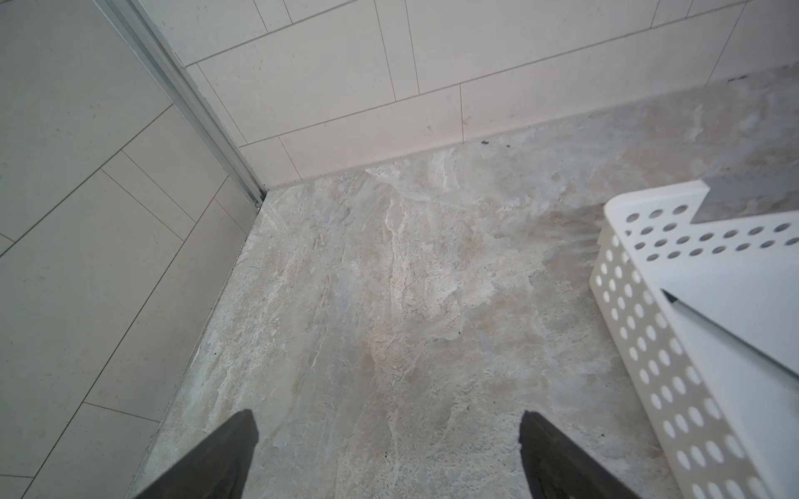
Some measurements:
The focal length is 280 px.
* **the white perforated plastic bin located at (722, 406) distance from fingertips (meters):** 0.153
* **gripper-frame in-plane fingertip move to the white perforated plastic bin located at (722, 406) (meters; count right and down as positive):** 0.149, 0.026
